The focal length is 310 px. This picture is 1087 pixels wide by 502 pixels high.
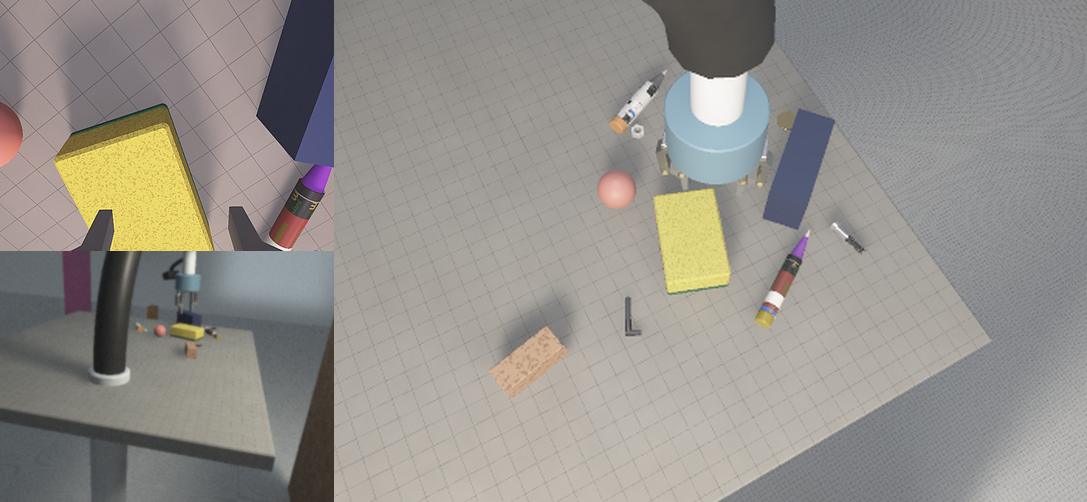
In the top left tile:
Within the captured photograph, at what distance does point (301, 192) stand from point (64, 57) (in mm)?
163

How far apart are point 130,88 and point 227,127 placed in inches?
2.50

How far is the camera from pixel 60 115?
0.186 meters

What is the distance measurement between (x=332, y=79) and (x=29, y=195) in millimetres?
189

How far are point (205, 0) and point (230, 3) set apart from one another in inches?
0.53

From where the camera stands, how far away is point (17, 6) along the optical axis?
164mm

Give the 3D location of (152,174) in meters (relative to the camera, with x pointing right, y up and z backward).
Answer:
(-0.007, -0.025, -0.162)

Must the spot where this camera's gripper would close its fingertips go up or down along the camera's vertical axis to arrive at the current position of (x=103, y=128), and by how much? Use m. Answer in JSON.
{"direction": "up", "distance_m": 0.035}

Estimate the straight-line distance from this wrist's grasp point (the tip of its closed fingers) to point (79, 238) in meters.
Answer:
0.124

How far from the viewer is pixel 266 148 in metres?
0.197

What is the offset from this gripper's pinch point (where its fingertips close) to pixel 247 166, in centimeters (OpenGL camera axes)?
(5.0, 1.0, -8.0)

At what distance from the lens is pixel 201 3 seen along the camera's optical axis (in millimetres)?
165

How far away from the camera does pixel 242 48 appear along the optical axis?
0.571 ft

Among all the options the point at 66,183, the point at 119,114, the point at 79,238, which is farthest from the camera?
the point at 79,238

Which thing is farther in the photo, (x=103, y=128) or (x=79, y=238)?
(x=79, y=238)

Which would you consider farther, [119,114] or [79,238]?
[79,238]

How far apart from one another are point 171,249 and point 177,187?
1.64 inches

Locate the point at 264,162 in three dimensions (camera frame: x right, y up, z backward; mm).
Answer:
(63, -23, -200)

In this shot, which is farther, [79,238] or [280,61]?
[79,238]

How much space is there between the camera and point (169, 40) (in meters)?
0.172

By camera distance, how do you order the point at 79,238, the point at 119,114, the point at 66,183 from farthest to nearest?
1. the point at 79,238
2. the point at 119,114
3. the point at 66,183

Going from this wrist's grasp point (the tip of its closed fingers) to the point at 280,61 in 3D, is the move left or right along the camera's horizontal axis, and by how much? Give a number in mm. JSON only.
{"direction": "right", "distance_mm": 59}

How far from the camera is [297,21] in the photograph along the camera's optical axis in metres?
0.154

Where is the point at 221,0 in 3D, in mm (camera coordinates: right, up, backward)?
(29, 66, -165)

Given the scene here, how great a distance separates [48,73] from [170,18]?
0.076 metres

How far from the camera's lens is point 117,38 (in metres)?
0.171

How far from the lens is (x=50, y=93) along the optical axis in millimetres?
181
